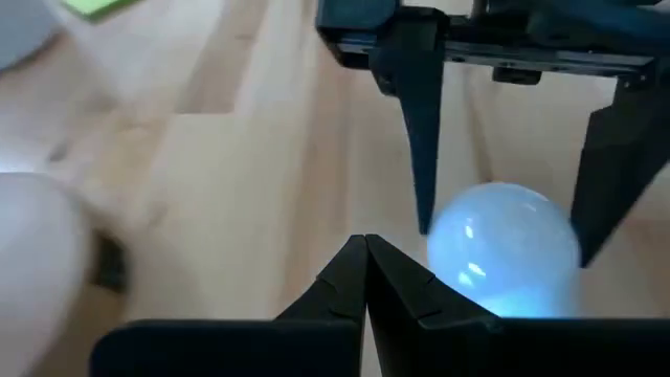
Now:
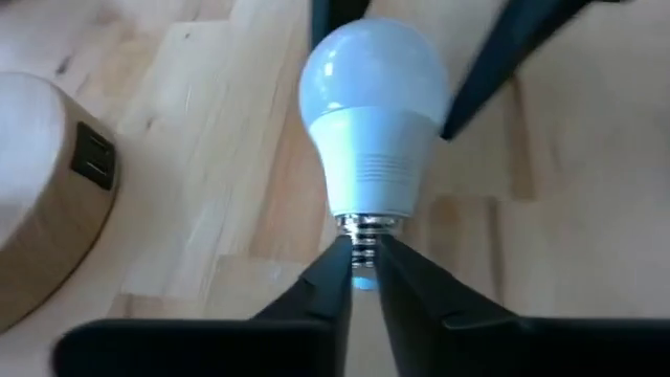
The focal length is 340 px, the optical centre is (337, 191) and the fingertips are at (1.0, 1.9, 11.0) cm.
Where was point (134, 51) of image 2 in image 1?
[135, 141]
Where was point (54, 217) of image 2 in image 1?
[72, 335]
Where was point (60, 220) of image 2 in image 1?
[77, 337]
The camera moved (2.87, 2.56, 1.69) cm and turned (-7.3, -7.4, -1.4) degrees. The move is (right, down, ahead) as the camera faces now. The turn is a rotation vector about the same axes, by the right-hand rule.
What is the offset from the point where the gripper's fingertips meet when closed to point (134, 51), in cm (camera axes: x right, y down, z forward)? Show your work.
Same point in image 1: (135, 141)
Lens distortion: small
Without the rotation = (135, 141) rotated by (7.3, 7.4, 1.4) degrees = (188, 96)
Shift in x = 188 − 134 = 54 px
Pixels from centre = 188 − 337 = -149 px
Depth = (focal length × move right − pixels from centre × move ahead) ÷ shift = (340 × 2.87 − (-149) × 1.69) ÷ 54 = (975.8 − (-251.81)) ÷ 54 = 1227.61 ÷ 54 = 22.7 cm
Right of the camera ≈ -13.7 cm
Down from the camera ≈ -9.5 cm
Offset = (right, down, depth) − fingertips = (-13.7, -9.5, 22.7) − (1.0, 1.9, 11.0) = (-14.7, -11.4, 11.7) cm
Between the fingers? no
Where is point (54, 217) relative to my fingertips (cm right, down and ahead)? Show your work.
Same point in image 1: (72, 335)
Lens distortion: small
Without the rotation = (72, 335) rotated by (7.3, 7.4, 1.4) degrees = (143, 272)
Shift in x = 143 − 54 = 89 px
Pixels from centre = 143 − 337 = -194 px
Depth = (focal length × move right − pixels from centre × move ahead) ÷ shift = (340 × 2.87 − (-194) × 1.69) ÷ 89 = (975.8 − (-327.86)) ÷ 89 = 1303.66 ÷ 89 = 14.6 cm
Right of the camera = (x − centre x) × depth ÷ focal length = (54 − 337) × 14.6 ÷ 340 = -12.2 cm
Down from the camera = (y − centre y) × depth ÷ focal length = (217 − 191) × 14.6 ÷ 340 = 1.1 cm
Offset = (right, down, depth) − fingertips = (-12.2, 1.1, 14.6) − (1.0, 1.9, 11.0) = (-13.2, -0.8, 3.6) cm
Between the fingers? no
